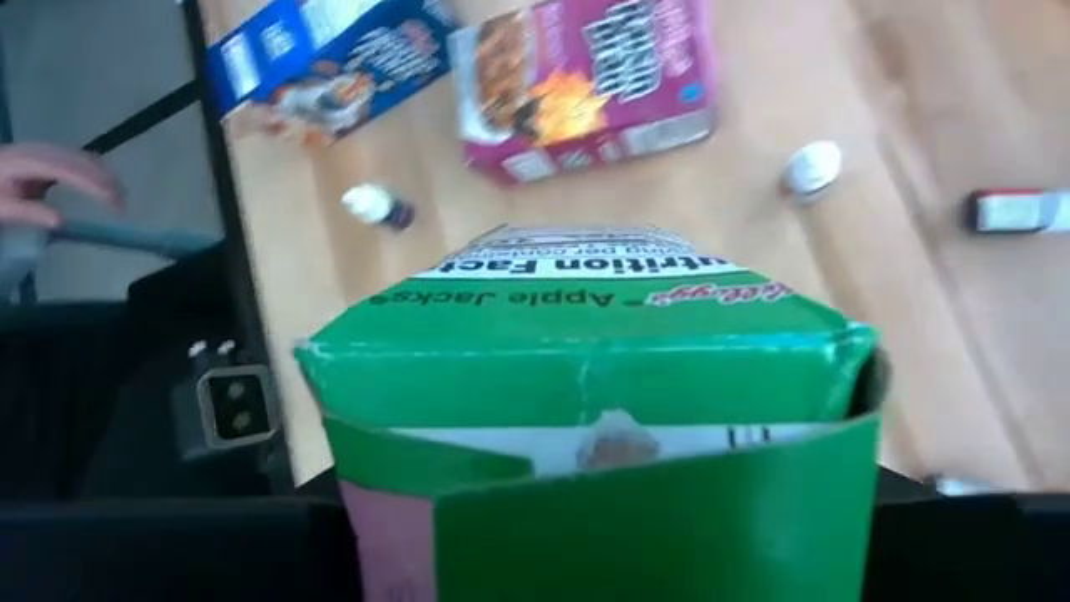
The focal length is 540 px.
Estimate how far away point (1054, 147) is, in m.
0.224
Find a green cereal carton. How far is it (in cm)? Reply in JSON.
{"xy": [656, 352], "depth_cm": 5.1}
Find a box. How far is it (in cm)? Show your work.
Pixel: (585, 74)
Edge pixels: (459, 100), (713, 70)
Apparent size = √((713 − 459)² + (100 − 70)²) = 256 px
True size ≈ 12.0 cm
Distance from the camera = focal length × true size / apparent size = 540 × 12.0 / 256 = 25.3 cm
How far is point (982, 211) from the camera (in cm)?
21.7
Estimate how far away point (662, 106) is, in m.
0.238
